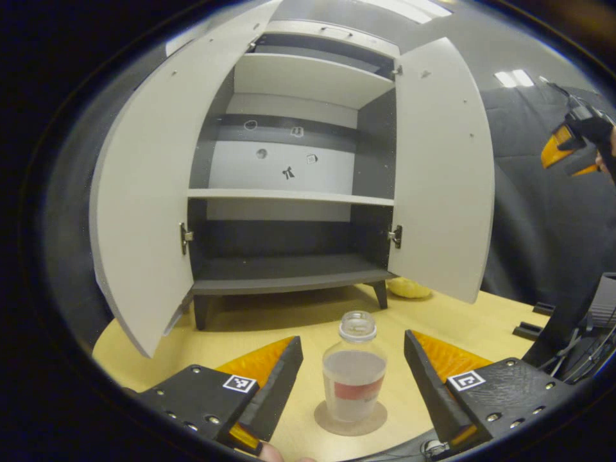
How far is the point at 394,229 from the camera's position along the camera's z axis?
479 mm

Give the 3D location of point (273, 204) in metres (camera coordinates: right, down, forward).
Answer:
(-0.114, -0.096, 0.648)

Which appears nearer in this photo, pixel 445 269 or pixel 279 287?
pixel 445 269

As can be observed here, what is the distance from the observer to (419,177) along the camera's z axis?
0.393m

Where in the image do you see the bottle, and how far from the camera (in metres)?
(353, 375), 0.128 metres

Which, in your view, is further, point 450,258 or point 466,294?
point 450,258

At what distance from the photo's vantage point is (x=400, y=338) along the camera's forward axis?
364mm

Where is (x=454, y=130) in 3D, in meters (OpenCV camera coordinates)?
(0.278, -0.235, 0.283)

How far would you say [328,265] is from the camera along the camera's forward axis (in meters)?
0.563

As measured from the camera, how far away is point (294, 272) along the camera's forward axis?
504 mm

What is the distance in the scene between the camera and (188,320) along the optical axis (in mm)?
413

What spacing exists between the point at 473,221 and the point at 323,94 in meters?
0.685

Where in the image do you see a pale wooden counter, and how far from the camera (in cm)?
(243,333), 39.6 cm

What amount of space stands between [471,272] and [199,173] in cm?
62.0

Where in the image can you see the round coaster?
(350, 428)

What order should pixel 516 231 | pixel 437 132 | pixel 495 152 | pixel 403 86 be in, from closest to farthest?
pixel 437 132, pixel 403 86, pixel 516 231, pixel 495 152

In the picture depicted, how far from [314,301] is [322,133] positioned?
0.640 meters

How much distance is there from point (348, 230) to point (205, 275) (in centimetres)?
50.4

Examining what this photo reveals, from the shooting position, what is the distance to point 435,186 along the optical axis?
0.351 m

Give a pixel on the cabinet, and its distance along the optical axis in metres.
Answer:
(294, 192), 0.408 metres

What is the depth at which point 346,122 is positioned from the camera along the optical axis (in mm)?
678
